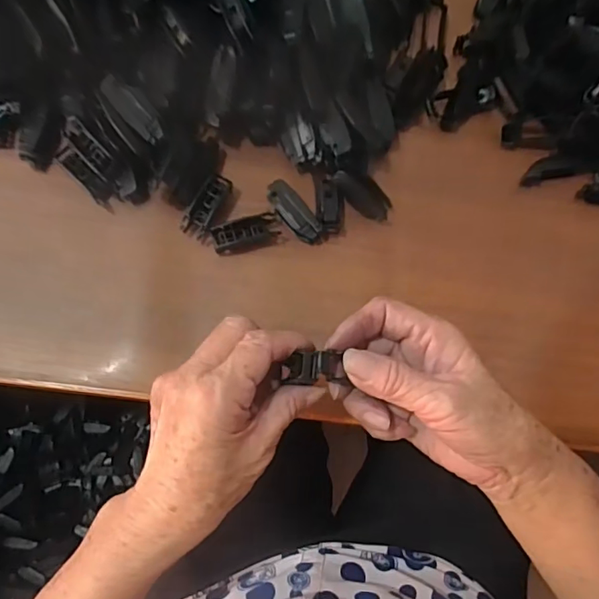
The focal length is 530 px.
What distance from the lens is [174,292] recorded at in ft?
1.280

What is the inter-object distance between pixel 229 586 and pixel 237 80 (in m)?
0.379

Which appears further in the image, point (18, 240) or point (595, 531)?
point (18, 240)

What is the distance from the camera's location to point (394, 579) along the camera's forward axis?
402 mm

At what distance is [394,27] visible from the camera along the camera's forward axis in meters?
0.436

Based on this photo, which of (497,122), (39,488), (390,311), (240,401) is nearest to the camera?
(240,401)

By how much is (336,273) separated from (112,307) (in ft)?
0.537

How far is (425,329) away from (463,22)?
294 millimetres

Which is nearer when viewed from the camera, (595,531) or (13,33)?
(595,531)

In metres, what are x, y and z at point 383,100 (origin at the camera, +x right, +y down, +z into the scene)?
(0.062, -0.141, 0.418)

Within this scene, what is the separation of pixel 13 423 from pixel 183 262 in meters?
0.706

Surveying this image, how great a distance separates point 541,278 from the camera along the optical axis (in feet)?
1.356

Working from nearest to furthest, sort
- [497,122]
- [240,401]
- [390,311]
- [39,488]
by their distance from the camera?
1. [240,401]
2. [390,311]
3. [497,122]
4. [39,488]

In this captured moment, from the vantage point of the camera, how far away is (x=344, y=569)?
396 mm

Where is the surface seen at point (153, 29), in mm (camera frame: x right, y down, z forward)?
(-97, -174, 383)

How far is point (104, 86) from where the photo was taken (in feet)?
1.222

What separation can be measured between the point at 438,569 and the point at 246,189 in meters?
0.349

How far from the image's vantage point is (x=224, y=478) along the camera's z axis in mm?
260

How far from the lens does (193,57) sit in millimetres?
384

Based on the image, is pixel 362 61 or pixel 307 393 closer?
pixel 307 393

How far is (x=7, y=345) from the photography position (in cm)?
37.1

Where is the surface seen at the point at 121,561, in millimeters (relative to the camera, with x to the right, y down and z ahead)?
(-91, 134, 254)

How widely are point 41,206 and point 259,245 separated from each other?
16.0 centimetres
